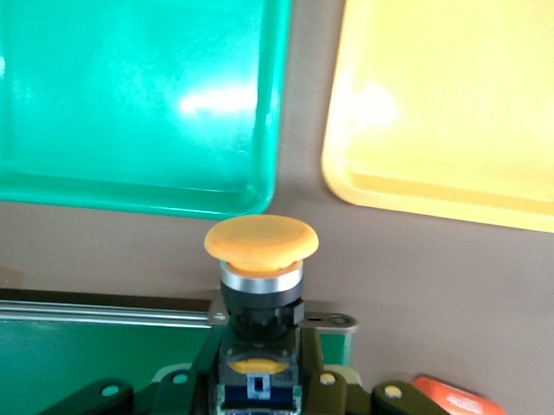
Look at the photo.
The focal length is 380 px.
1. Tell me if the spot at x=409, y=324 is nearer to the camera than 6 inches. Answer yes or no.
no
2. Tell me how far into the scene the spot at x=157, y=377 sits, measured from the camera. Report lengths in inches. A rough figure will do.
about 5 inches
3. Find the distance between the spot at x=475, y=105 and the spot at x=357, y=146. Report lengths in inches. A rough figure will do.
about 4 inches
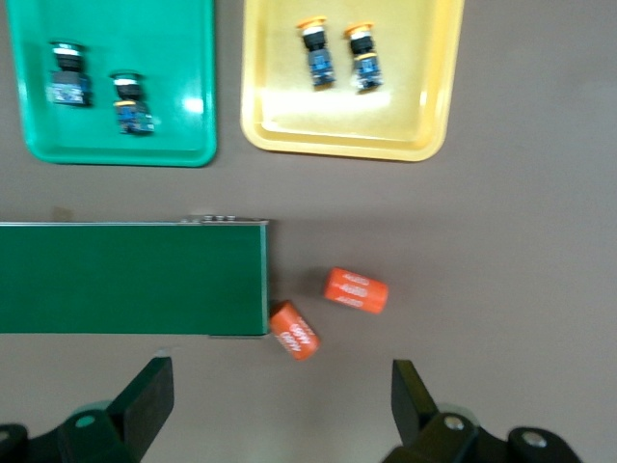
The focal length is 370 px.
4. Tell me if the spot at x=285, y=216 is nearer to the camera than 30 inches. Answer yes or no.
yes
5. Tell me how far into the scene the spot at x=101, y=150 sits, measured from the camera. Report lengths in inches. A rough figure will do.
about 20 inches
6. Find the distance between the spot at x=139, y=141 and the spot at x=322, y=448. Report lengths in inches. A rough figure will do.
about 22 inches
